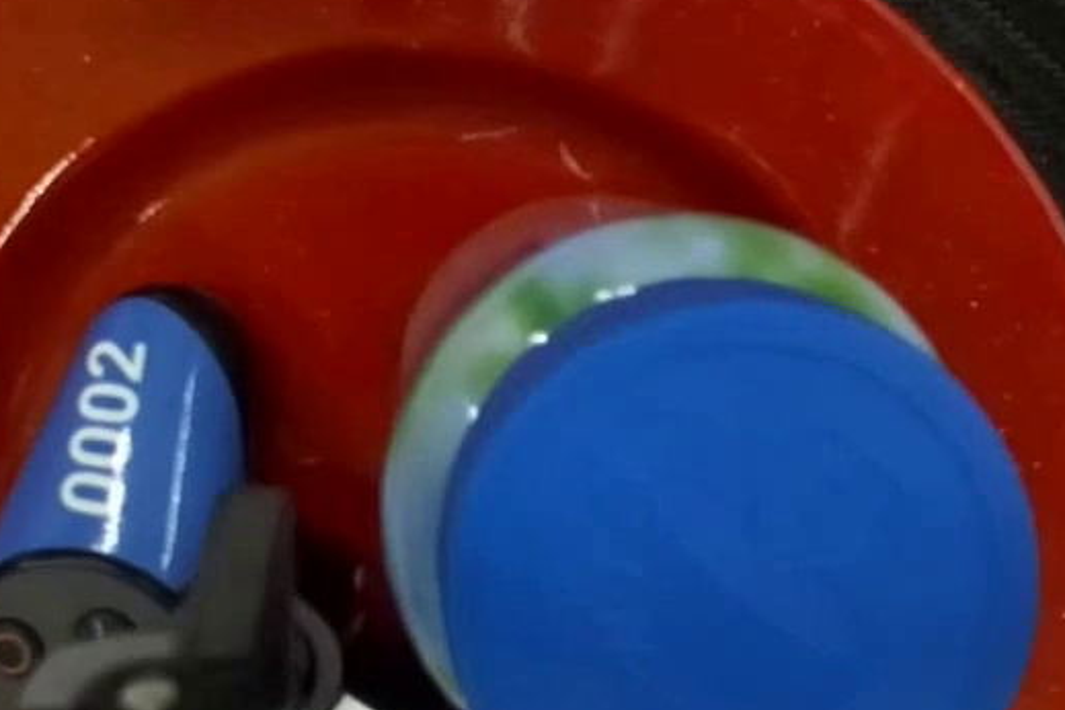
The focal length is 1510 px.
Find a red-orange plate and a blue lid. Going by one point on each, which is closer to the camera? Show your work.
Red-orange plate: at (370, 37), depth ≈ 26.3 cm
Blue lid: at (733, 536), depth ≈ 14.4 cm
Depths: 14.4 < 26.3
Closer to the camera: blue lid
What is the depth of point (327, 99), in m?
0.27
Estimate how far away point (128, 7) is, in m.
0.26
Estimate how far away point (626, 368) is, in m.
0.14
